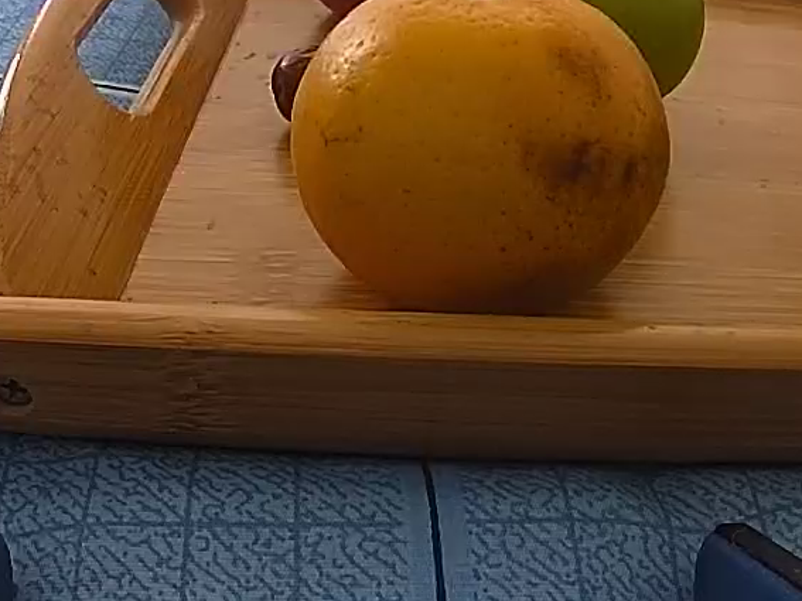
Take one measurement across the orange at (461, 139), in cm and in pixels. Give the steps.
Physical size: about 6.3 cm
Edges: (292, 139), (668, 139)
Apparent size = 668 - 292 = 376 px
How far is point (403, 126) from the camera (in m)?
0.163
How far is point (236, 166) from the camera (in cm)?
23.9
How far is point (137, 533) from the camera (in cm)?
15.4
